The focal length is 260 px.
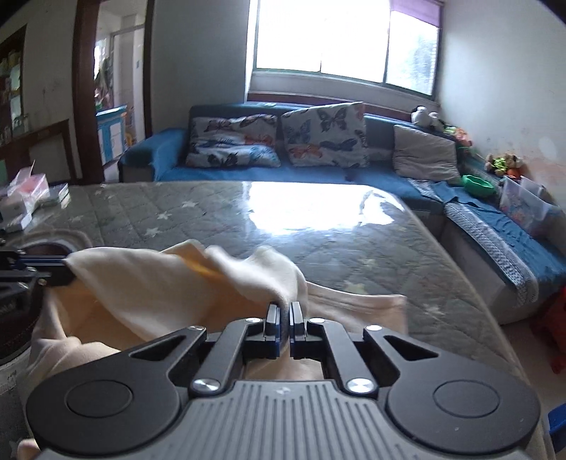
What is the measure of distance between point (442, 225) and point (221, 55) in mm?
1942

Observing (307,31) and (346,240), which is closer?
(346,240)

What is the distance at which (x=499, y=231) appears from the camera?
109.1cm

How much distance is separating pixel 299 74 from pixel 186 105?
3.807 feet

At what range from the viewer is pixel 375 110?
2.138 metres

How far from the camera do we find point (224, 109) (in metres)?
1.686

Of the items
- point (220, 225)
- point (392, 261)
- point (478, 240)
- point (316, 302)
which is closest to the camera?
point (316, 302)

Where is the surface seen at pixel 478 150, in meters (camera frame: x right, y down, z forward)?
(1.770, -0.863, 1.780)

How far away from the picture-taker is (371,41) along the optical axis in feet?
6.600

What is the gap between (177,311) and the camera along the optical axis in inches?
6.55

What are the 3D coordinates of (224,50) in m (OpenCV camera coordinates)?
(-0.432, -1.444, 1.526)

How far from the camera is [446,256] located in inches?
12.63

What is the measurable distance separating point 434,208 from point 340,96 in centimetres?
158.5

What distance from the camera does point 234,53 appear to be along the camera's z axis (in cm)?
155.0

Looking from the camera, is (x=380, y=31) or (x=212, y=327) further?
(x=380, y=31)

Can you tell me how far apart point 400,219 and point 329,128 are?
1495mm

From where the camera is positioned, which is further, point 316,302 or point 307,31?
point 307,31

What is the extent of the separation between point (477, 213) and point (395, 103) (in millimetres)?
1687

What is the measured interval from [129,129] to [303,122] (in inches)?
121.22

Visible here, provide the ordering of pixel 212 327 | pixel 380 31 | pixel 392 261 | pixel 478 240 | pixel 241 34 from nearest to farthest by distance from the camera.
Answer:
pixel 212 327, pixel 392 261, pixel 478 240, pixel 241 34, pixel 380 31

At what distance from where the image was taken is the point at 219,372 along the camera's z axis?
60 millimetres

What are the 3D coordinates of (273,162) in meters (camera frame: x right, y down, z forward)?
(-0.061, -0.513, 1.569)

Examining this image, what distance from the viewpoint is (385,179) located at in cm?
157.8
